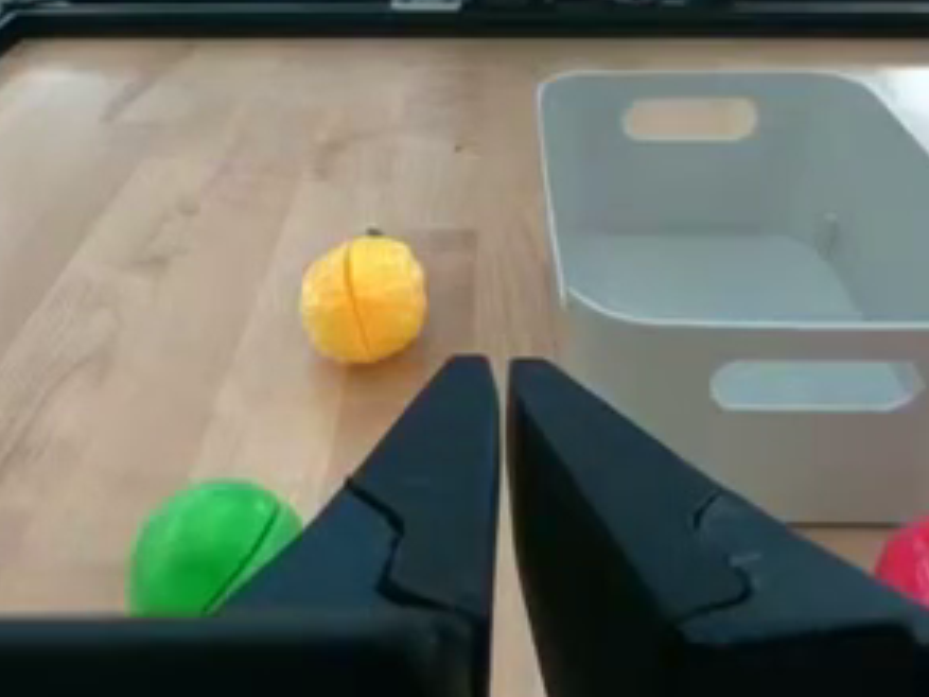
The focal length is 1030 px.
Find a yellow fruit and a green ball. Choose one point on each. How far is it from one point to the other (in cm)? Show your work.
Yellow fruit: at (364, 281), depth ≈ 38.1 cm
Green ball: at (224, 526), depth ≈ 27.4 cm
Gap across the image ≈ 6.8 cm
Depth gap = 38.1 - 27.4 = 10.7 cm
Distance = √(gap across the image² + depth gap²) = √(6.8² + 10.7²) = 12.7 cm
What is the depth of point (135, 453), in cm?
36.2
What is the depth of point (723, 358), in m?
0.285
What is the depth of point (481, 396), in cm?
9.5
